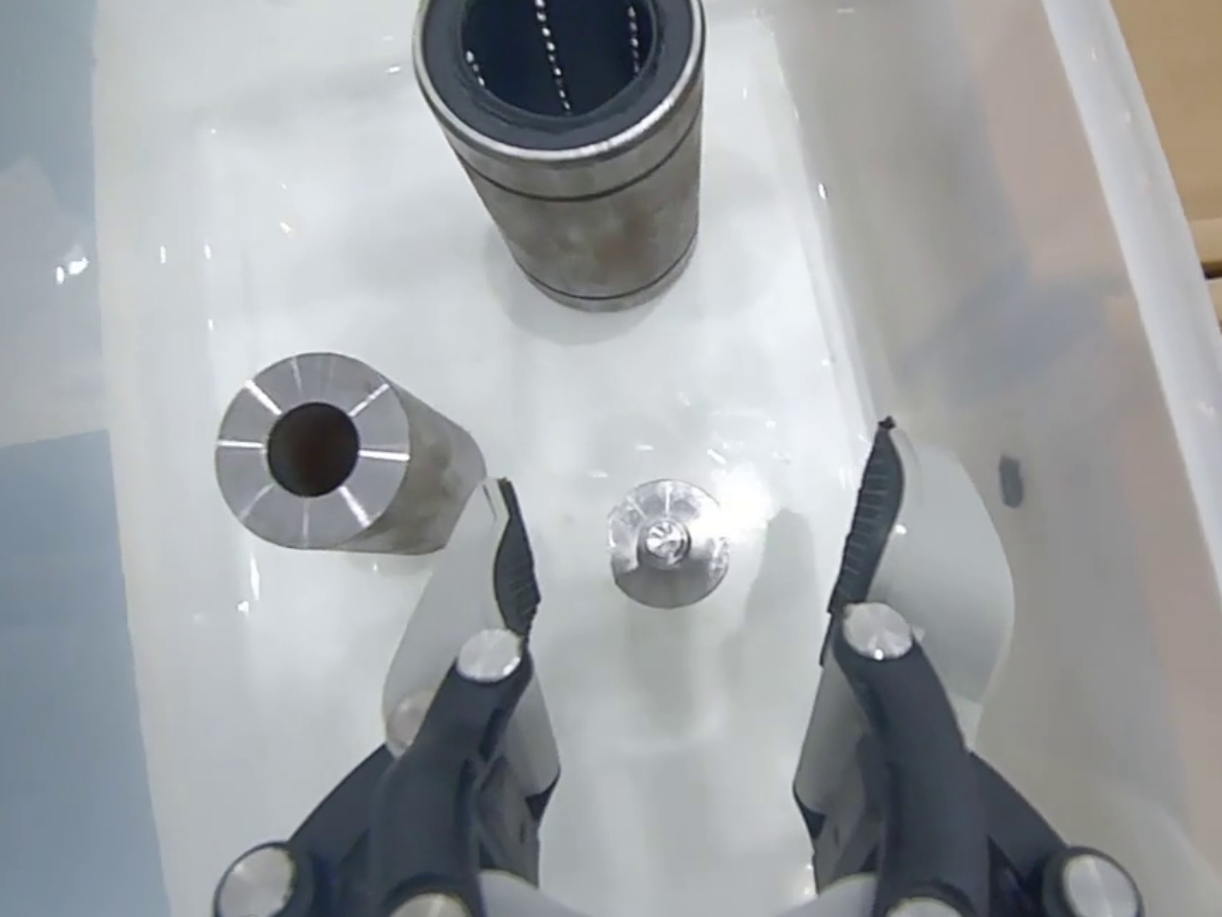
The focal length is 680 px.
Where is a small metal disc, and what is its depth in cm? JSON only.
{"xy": [666, 539], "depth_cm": 17.3}
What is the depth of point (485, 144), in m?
0.113
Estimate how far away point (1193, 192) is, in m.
0.184
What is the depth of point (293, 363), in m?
0.129
